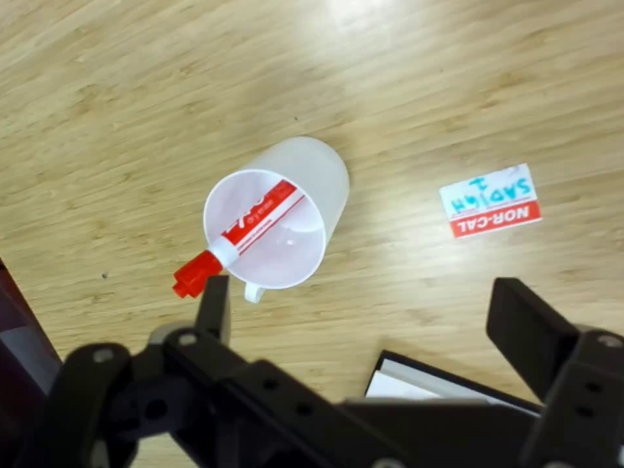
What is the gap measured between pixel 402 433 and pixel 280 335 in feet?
1.075

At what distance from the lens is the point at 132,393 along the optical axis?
10.5cm

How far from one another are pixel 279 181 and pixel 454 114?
0.113 m

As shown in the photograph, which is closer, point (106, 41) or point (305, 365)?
point (106, 41)

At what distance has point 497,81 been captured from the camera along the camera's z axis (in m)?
0.282

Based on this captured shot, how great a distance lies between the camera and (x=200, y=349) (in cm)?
11.0

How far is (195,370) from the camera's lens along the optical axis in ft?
0.335

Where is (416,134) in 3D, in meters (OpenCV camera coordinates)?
(0.065, -0.063, 0.306)

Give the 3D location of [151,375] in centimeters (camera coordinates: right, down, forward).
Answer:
(-3.7, 3.3, 10.8)

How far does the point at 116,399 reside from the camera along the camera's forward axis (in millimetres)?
96

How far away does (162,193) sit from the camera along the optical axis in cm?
37.8

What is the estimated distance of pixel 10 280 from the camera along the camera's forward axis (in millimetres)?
726

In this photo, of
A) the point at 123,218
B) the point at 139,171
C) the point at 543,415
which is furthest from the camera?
the point at 123,218

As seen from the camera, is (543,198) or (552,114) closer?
(552,114)

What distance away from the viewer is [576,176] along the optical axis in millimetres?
294

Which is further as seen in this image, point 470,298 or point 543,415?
point 470,298

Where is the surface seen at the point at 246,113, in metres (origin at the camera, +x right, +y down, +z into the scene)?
(-0.046, -0.084, 0.329)

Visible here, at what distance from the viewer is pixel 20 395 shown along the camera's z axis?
34.75 inches

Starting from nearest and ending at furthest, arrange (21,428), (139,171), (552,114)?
(552,114) → (139,171) → (21,428)

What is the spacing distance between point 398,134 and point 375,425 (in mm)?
246

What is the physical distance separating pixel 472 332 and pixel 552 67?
18.4 cm

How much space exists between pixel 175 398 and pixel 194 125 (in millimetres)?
266

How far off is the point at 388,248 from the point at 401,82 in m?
0.115
